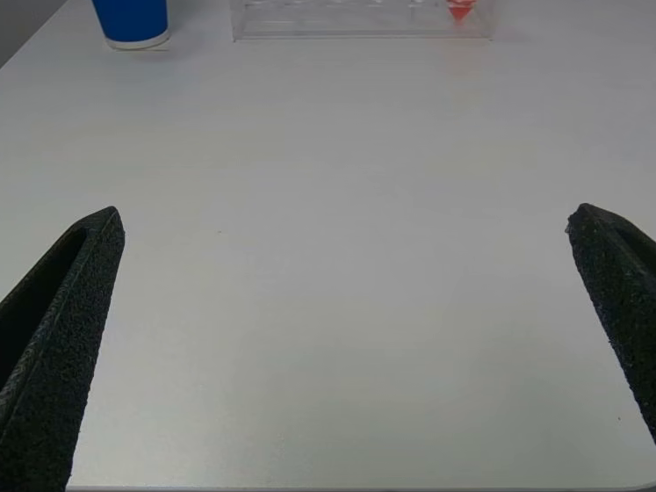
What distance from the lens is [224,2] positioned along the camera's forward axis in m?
0.595

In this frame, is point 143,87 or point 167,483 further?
point 143,87

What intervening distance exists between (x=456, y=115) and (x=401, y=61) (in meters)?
0.095

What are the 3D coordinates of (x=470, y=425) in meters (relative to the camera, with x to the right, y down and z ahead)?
(0.056, 0.071, 0.226)

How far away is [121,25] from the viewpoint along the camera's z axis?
1.585 feet

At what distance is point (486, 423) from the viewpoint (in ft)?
0.743

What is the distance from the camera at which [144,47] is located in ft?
1.654

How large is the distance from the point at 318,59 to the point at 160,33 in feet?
0.488

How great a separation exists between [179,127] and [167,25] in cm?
17.0

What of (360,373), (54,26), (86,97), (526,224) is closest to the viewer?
(360,373)

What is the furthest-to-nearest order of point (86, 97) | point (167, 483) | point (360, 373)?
1. point (86, 97)
2. point (360, 373)
3. point (167, 483)

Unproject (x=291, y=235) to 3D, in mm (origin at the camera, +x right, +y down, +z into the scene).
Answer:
(-20, -6, 310)

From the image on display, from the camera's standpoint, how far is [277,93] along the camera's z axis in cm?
43.7

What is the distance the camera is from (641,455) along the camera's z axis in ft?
0.711

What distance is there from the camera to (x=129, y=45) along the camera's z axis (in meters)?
0.499

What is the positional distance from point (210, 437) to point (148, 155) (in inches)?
8.44

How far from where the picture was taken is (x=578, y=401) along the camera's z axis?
0.767ft

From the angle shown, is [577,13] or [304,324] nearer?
[304,324]

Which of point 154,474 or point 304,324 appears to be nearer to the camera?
point 154,474

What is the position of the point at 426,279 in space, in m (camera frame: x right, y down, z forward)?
(0.049, 0.017, 0.286)

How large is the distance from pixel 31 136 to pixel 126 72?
11.0 centimetres

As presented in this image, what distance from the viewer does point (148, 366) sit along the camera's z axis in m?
0.246

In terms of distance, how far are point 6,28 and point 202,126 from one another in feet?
1.681
